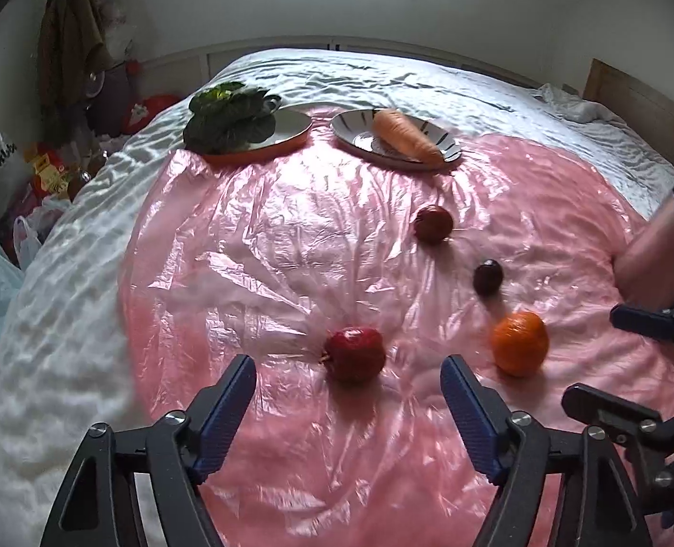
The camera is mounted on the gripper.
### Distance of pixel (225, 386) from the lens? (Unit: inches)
3.5

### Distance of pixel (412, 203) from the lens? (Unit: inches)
10.7

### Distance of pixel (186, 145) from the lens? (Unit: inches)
13.2

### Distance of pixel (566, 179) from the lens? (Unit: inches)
14.8

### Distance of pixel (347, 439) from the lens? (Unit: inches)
5.4

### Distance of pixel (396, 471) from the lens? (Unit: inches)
4.9

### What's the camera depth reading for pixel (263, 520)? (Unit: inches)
4.0

